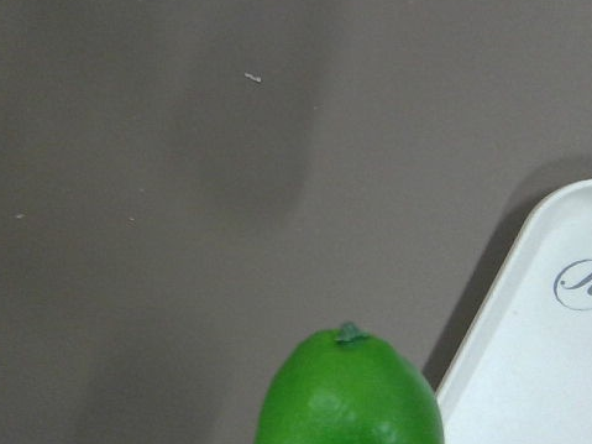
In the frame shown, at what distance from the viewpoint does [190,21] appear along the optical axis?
0.261 meters

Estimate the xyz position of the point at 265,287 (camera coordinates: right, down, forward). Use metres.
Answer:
(-0.015, 0.032, 0.282)

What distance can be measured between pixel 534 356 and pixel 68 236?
23.4 cm

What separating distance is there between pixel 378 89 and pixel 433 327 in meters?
0.117

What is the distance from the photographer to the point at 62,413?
297 mm

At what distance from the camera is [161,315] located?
0.286m

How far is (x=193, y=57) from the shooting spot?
264 millimetres

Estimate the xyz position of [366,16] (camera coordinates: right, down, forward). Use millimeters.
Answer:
(32, -93, 258)

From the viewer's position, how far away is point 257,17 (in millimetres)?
260

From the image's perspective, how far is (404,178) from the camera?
0.885ft

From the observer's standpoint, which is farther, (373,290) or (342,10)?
(373,290)

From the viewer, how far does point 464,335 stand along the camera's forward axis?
282mm

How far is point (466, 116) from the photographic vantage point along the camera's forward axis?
264 millimetres

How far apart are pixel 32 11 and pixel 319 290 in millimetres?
186

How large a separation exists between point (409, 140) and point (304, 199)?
0.056 meters

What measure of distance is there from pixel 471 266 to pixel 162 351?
15.8 cm

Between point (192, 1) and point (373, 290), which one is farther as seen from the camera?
point (373, 290)

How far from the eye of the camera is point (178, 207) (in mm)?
276

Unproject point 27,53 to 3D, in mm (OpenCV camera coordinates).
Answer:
(-124, -78, 266)

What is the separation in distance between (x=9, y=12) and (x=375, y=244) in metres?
0.200
